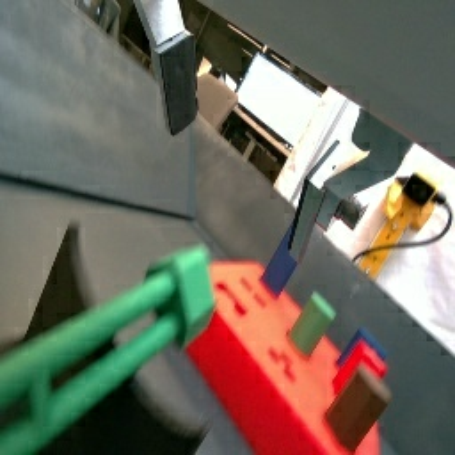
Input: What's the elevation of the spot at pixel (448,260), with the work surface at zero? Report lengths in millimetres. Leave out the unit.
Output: 246
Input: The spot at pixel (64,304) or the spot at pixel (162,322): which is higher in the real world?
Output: spot at pixel (162,322)
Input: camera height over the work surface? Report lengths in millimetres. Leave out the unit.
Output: 162
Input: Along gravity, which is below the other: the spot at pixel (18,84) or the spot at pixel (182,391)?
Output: spot at pixel (182,391)
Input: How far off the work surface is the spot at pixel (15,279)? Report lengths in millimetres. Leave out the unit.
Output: 0
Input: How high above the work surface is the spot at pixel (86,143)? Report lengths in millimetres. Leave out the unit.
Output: 44
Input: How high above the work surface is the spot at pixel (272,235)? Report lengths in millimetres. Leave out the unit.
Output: 83
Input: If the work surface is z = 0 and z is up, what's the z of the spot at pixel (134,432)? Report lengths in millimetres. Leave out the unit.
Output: 47
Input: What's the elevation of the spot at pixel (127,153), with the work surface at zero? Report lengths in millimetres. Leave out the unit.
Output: 49
